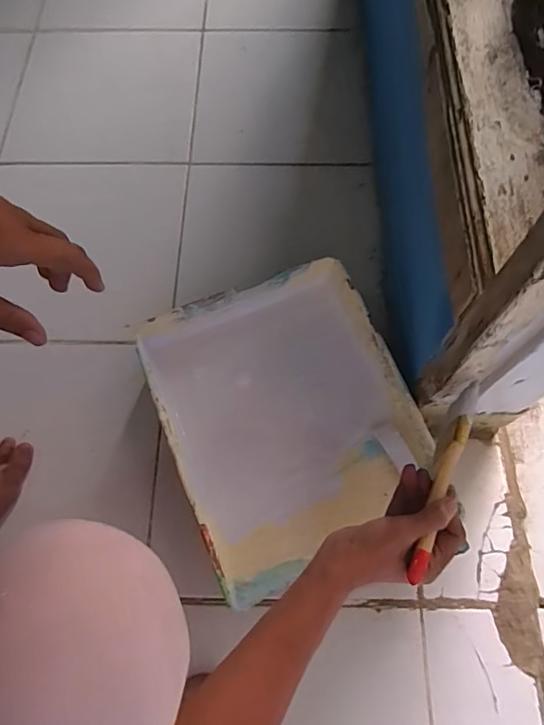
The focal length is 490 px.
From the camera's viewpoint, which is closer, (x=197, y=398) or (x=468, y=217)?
(x=468, y=217)

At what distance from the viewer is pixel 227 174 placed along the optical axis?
80.1cm

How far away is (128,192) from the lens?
77.7cm

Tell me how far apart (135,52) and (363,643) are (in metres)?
1.06

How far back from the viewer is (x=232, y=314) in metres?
0.66

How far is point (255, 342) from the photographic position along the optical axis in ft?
2.11

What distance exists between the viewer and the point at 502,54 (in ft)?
1.57

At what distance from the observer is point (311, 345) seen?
62.6 centimetres

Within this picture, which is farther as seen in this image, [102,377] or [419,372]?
[102,377]

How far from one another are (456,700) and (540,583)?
163 mm

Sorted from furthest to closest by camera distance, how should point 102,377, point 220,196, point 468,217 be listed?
point 220,196, point 102,377, point 468,217

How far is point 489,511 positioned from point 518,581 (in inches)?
3.12

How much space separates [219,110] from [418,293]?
54.1cm

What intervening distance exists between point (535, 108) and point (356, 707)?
2.036 feet

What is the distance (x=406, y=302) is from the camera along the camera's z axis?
62.9cm

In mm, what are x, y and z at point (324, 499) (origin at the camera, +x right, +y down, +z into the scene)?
(62, 160, 572)

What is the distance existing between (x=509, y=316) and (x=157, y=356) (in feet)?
1.42

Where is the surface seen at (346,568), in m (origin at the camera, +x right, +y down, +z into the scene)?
(0.061, 0.169, 0.399)

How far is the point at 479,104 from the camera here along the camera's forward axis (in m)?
0.45

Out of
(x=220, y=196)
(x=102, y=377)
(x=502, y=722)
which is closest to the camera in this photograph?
(x=502, y=722)

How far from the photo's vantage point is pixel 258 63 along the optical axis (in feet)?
2.94

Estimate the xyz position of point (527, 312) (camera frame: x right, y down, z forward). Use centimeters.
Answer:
(18.3, -3.6, 35.0)

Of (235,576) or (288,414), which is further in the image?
(288,414)
